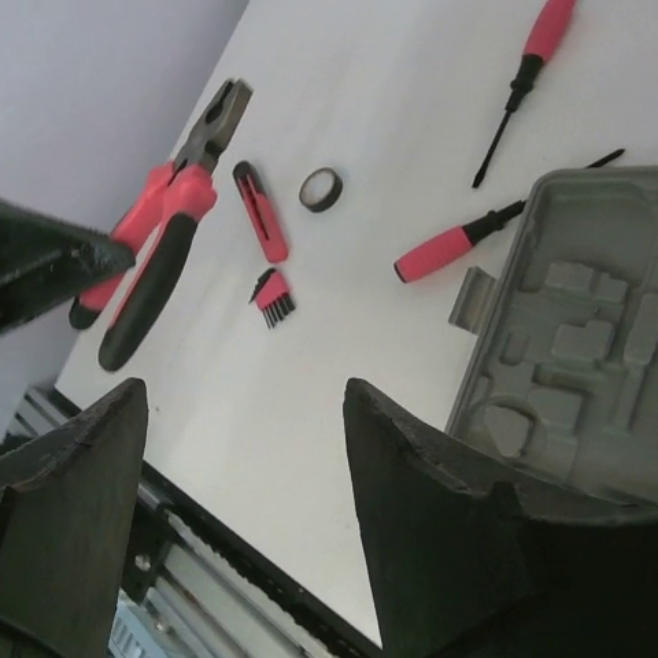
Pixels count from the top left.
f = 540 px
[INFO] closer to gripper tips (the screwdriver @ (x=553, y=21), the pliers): The pliers.
